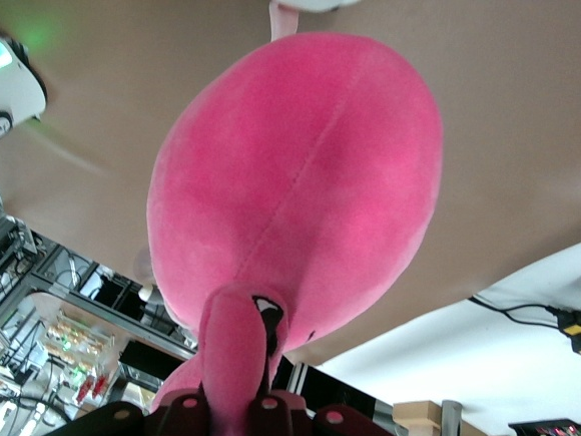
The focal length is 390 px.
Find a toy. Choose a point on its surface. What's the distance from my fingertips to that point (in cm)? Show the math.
Where the fingertips would meet: at (239, 391), depth ≈ 16.4 cm
Toy: at (311, 191), depth ≈ 17.1 cm
Forward = object depth - fingertip depth = 17.1 - 16.4 = 0.7 cm
Right of the fingertips ≈ 3.1 cm
Down from the fingertips ≈ -8.5 cm
Total distance = sqrt(forward^2 + right^2 + down^2) = sqrt(0.7^2 + 3.1^2 + (-8.5)^2) = 9.1 cm
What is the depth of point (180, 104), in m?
0.67
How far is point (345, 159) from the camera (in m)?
0.17
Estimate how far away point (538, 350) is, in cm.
88.9
